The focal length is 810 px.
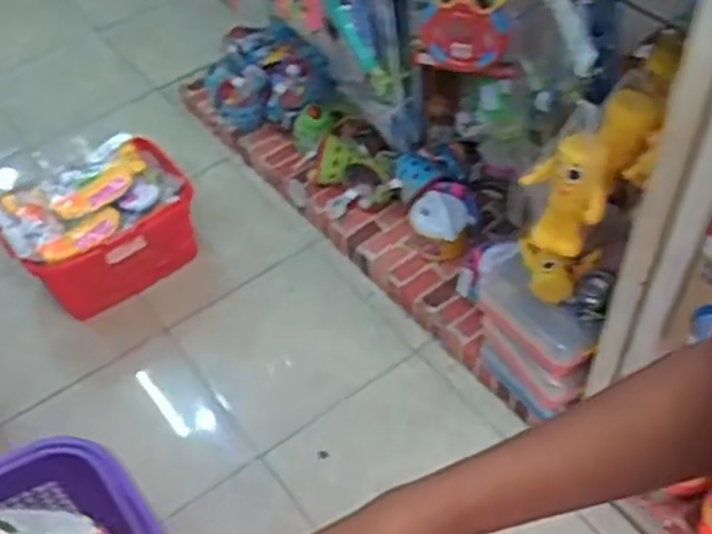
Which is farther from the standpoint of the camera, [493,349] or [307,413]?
[307,413]

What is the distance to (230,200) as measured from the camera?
1.98m

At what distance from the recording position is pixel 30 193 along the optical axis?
5.594 ft

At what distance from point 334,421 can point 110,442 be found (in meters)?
0.45

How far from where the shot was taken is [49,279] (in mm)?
1630

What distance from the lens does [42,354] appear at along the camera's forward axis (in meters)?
1.79

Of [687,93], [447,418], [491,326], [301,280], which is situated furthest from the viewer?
[301,280]

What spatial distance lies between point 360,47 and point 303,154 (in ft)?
1.61

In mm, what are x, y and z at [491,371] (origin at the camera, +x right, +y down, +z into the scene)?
(257, 198, 1533)

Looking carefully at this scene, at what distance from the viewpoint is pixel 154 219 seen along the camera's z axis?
1737 millimetres

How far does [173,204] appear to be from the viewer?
1.75 meters

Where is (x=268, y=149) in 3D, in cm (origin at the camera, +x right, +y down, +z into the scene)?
(-20.7, -27.7, 191.2)

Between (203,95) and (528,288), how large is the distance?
115.3 centimetres

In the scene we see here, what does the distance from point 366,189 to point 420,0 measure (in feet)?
1.97

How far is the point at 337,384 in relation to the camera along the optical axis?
1.68 meters

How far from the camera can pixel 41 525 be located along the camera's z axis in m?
0.41

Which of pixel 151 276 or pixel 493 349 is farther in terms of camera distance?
pixel 151 276

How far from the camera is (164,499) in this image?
62.31 inches

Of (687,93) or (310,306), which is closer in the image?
(687,93)

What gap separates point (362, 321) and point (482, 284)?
0.42 m

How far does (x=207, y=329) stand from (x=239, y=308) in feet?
0.28

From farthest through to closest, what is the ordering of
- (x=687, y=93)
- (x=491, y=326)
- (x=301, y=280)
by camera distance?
(x=301, y=280)
(x=491, y=326)
(x=687, y=93)

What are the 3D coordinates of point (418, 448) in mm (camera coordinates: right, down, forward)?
(122, 356, 1581)
